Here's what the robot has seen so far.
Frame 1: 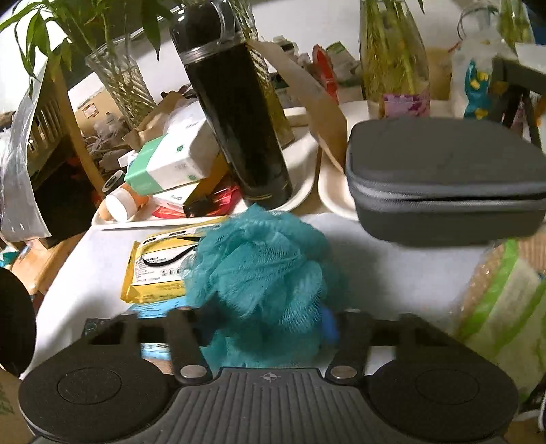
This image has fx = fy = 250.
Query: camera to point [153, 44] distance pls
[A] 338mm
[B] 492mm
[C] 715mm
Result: A
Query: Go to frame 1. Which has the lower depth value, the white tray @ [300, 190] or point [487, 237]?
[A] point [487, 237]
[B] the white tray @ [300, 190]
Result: A
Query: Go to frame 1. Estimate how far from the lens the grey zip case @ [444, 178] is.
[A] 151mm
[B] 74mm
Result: A
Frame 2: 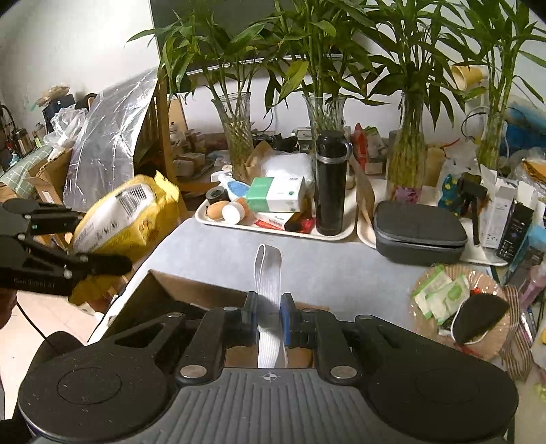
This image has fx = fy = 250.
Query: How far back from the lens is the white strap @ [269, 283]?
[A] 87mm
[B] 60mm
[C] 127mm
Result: C
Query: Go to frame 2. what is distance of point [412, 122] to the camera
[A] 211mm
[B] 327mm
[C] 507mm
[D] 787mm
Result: C
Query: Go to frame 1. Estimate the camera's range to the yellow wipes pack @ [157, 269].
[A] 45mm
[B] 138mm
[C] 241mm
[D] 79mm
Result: C
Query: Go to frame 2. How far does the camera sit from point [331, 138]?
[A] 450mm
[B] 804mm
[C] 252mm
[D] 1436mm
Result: A
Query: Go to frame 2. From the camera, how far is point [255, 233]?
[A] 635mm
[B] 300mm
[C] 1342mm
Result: A
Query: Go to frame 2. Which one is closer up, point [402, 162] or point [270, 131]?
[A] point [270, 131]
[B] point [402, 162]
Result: B
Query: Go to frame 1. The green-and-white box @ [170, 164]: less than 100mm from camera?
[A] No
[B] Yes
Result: A
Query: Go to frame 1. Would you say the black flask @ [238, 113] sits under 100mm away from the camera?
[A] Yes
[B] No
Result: B
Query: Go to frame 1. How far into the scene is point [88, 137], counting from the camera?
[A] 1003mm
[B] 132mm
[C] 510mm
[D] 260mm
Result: A
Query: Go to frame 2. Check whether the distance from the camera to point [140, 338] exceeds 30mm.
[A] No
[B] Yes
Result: B
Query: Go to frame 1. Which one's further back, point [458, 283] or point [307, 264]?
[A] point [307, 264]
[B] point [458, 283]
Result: B
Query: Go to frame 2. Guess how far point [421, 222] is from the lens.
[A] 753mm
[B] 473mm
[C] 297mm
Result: B
